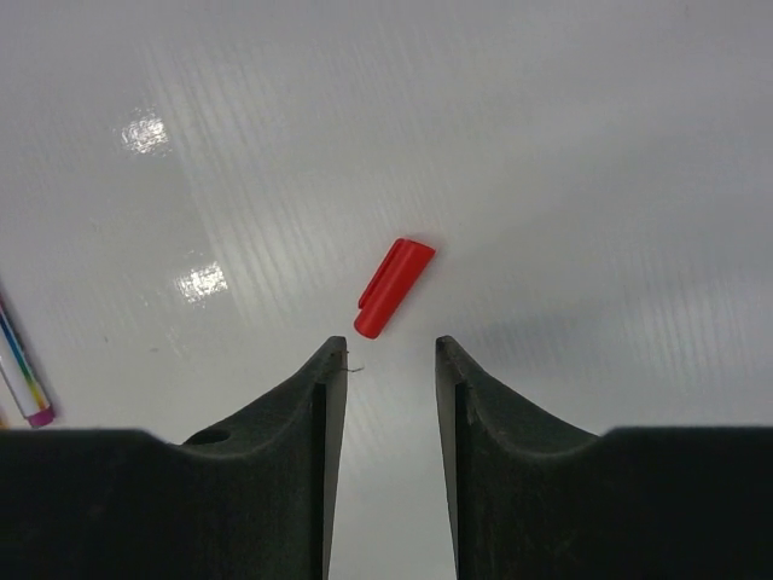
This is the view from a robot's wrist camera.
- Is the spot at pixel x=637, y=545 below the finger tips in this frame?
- Yes.
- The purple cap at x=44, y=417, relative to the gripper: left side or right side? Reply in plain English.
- Left, no doubt.
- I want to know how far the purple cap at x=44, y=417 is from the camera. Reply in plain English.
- Depth: 21.8 cm.
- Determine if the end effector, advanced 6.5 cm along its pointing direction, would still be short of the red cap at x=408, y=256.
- no
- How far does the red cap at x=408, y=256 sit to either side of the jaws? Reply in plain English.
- Roughly 0.6 cm right.
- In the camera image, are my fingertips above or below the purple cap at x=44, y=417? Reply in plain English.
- The fingertips appear above the purple cap at x=44, y=417 in the camera image.
